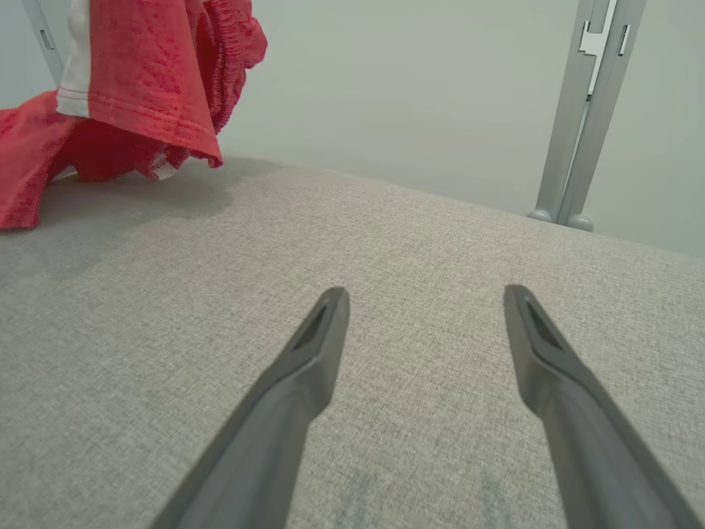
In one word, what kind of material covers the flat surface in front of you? Fabric
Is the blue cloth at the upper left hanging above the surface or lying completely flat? The cloth at the upper left is red, not blue, and part of it is raised above the surface.
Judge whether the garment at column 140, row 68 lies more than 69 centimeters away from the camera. No
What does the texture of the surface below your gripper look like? Fine, woven and speckled
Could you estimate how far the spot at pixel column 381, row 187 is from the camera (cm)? Approximately 39.1 centimeters
